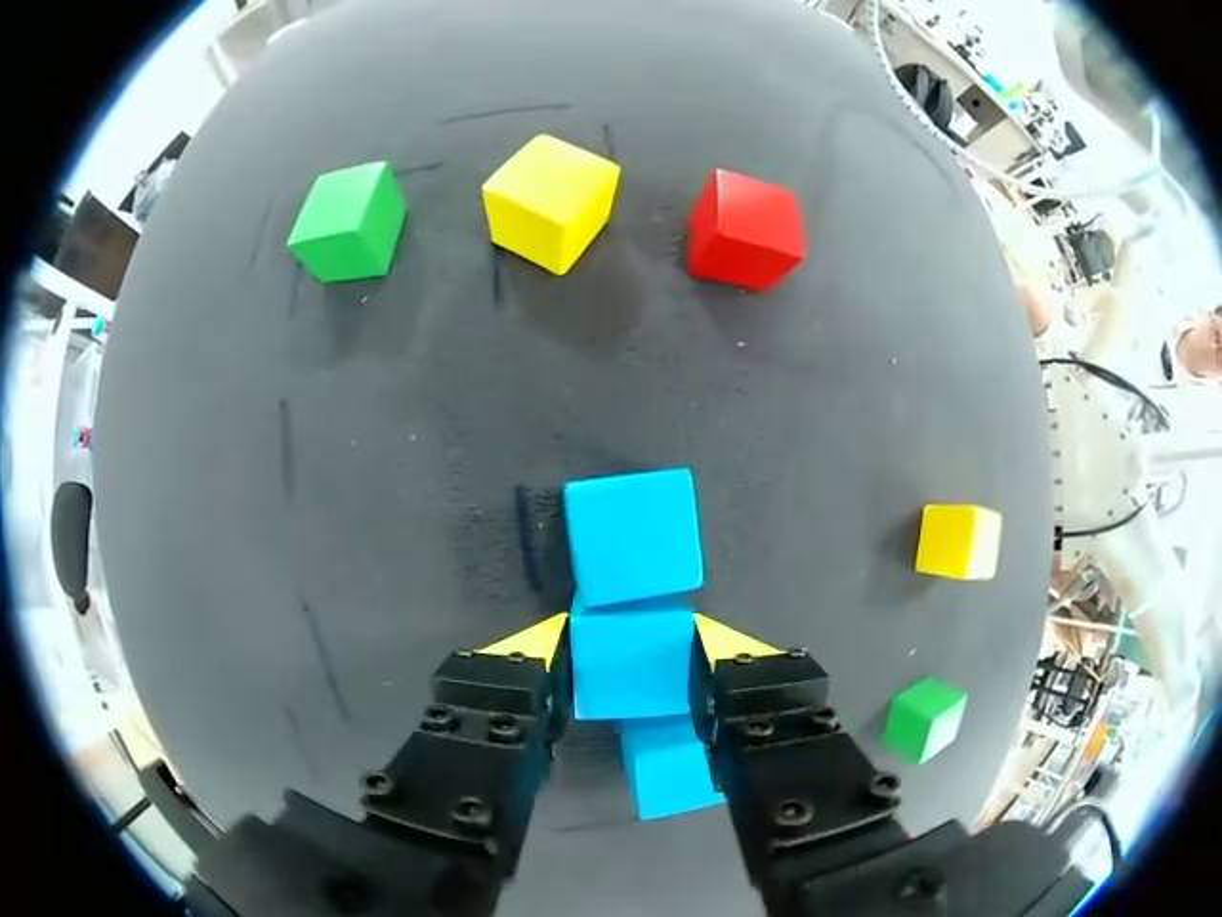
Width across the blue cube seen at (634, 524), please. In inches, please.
1.2 in

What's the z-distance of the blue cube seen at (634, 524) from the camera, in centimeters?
9.2 cm

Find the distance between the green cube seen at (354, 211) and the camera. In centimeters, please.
8.2 cm

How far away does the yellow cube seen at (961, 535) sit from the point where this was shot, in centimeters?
12.0 cm

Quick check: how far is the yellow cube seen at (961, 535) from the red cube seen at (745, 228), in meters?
0.142 m

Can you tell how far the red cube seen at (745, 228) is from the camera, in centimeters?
10.3 cm

